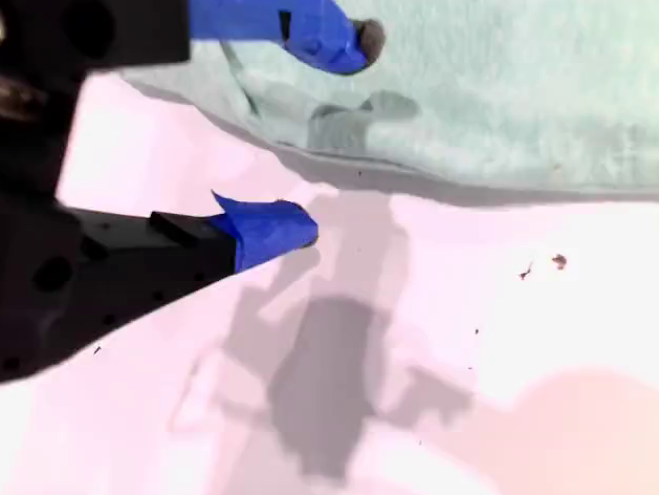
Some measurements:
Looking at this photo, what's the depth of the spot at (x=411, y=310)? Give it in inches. Maybe 4.6 inches.
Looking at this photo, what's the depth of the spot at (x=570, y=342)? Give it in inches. Maybe 3.8 inches.
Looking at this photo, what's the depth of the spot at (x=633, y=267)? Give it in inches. Maybe 3.6 inches.
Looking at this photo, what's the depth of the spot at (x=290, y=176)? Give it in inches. Maybe 5.9 inches.
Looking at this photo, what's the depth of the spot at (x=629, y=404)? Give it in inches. Maybe 3.5 inches.
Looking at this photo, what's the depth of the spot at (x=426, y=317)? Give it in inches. Maybe 4.5 inches.
